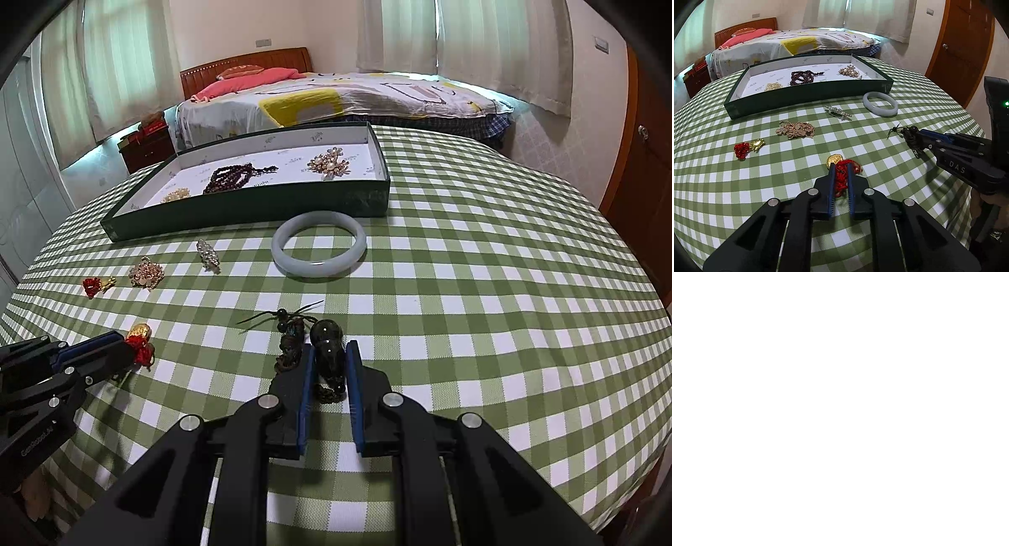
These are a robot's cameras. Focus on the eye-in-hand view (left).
1. Is the distance from the camera to the spot at (160, 145) smaller than the distance from the camera to the dark bead pendant near (326, 342)?
Nope.
2. Estimate the distance from the camera to the spot at (265, 144). Report lengths in centimeters.
34.2
3. Of the spot at (211, 296) and the spot at (190, 461), which is a longer way from the camera?
spot at (211, 296)
4. Distance of the spot at (387, 267) from the lens (centimeters)?
16.8
